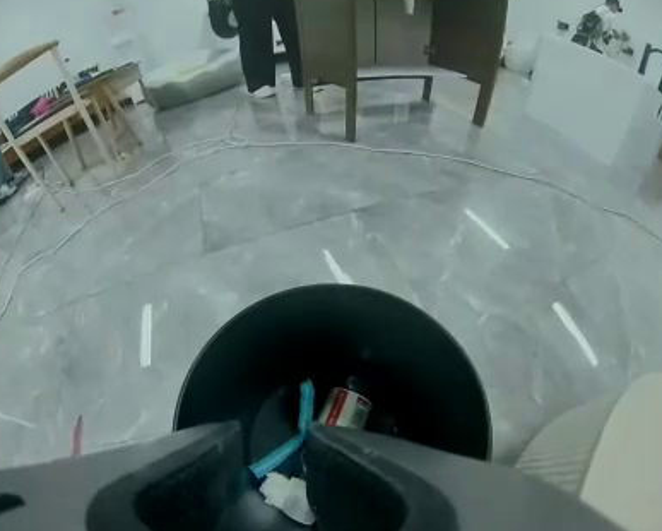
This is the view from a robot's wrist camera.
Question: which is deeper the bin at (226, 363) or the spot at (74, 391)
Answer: spot at (74, 391)

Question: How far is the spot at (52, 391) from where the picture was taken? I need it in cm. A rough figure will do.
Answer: 31

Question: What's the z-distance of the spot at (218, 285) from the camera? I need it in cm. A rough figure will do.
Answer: 51

